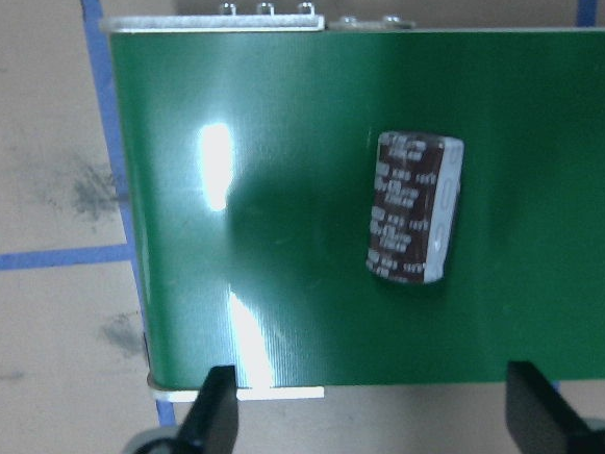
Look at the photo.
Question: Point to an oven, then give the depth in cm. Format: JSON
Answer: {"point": null, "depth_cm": null}

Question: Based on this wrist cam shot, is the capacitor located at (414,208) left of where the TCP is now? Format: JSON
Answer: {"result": false}

